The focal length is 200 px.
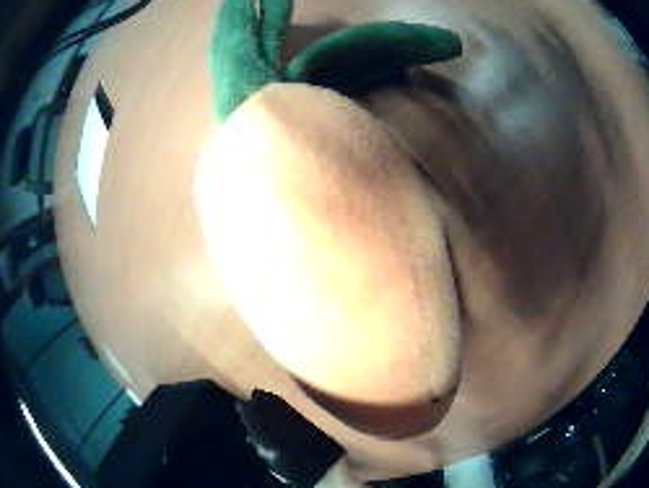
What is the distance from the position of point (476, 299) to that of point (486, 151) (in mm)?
68

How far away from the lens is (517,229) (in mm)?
61

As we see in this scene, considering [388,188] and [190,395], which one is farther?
[190,395]

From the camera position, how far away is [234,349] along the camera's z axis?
0.433 ft

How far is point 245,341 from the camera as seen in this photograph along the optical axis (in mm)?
125

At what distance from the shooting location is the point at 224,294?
0.375 feet

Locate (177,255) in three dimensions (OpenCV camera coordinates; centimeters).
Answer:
(-10.1, 0.7, 11.7)

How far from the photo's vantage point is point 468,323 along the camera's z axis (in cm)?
8.0

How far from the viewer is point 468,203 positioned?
0.065 m

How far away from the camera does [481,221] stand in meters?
0.065

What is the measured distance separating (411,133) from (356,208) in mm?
60

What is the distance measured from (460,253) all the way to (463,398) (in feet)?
0.408

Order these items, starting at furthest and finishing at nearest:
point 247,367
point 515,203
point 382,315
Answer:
point 247,367 > point 515,203 > point 382,315

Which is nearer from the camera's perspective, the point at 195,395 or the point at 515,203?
the point at 515,203

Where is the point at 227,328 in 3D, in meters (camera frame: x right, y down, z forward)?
(-0.070, 0.059, 0.125)

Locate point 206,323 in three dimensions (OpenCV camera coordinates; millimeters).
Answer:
(-92, 59, 131)

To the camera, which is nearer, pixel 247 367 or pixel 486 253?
pixel 486 253

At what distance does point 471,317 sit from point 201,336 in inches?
7.64

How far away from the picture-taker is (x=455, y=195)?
0.214 feet

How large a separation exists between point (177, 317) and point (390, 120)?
20.6cm

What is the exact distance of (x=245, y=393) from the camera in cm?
15.7

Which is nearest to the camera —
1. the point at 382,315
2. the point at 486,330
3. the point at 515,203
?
the point at 382,315
